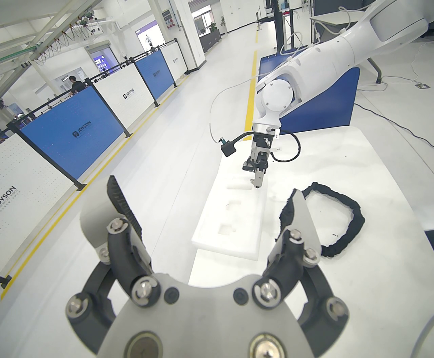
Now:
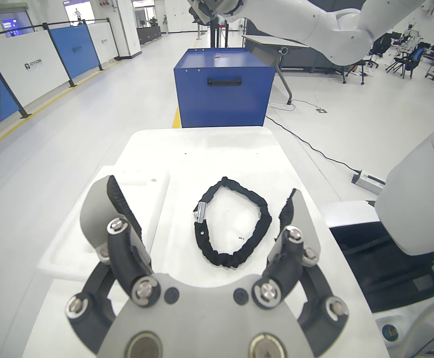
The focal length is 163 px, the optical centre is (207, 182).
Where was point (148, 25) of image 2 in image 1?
[208, 31]
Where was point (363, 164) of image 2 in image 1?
out of view
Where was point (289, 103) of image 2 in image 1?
[378, 81]
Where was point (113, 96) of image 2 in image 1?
[189, 109]
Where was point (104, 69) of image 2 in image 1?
[178, 85]
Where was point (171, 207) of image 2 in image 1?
[269, 208]
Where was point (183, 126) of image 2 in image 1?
hidden
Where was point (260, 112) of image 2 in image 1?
[345, 110]
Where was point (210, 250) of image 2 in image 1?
hidden
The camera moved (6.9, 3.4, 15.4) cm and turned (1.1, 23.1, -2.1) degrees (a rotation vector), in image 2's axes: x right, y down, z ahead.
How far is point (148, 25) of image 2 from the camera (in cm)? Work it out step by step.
In image 1: (208, 31)
Lens distortion: too large to triangulate
Estimated depth ≈ 579.1 cm
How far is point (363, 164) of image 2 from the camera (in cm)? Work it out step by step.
In image 1: out of view, so can't triangulate
Estimated depth ≈ 146.6 cm
